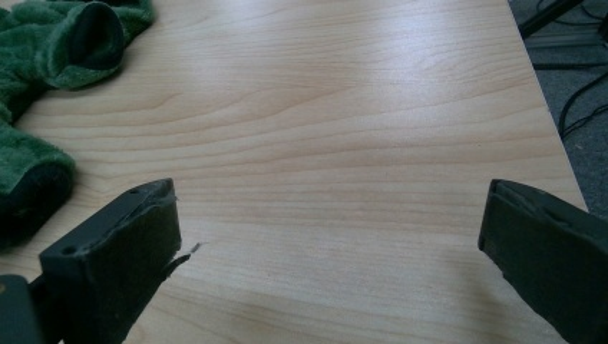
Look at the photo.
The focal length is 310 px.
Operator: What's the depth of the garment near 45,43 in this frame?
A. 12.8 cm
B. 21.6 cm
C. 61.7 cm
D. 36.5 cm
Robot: B. 21.6 cm
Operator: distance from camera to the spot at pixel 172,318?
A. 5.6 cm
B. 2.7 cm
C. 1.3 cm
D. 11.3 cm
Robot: D. 11.3 cm
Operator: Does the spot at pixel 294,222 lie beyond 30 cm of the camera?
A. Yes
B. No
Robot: B. No
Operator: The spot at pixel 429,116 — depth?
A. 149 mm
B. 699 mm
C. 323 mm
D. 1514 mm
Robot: A. 149 mm
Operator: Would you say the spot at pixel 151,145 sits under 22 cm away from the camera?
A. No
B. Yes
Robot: B. Yes
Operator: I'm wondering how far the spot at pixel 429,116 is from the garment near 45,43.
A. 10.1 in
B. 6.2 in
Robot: A. 10.1 in
